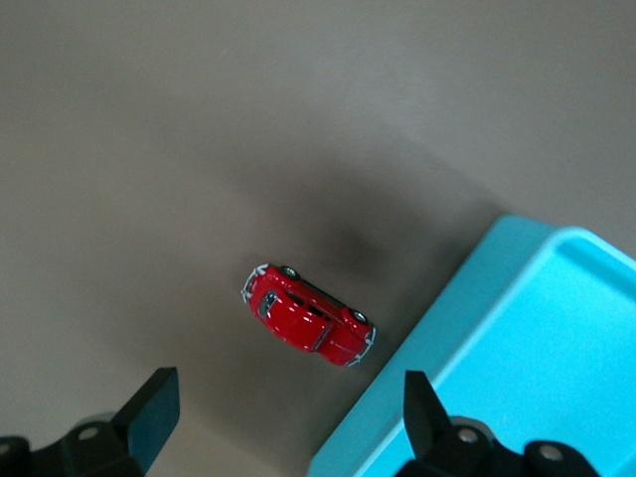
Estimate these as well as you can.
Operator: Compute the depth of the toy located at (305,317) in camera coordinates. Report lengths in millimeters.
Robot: 291
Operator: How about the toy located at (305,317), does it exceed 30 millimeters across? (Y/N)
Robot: Y
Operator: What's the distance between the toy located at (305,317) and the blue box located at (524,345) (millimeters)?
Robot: 183
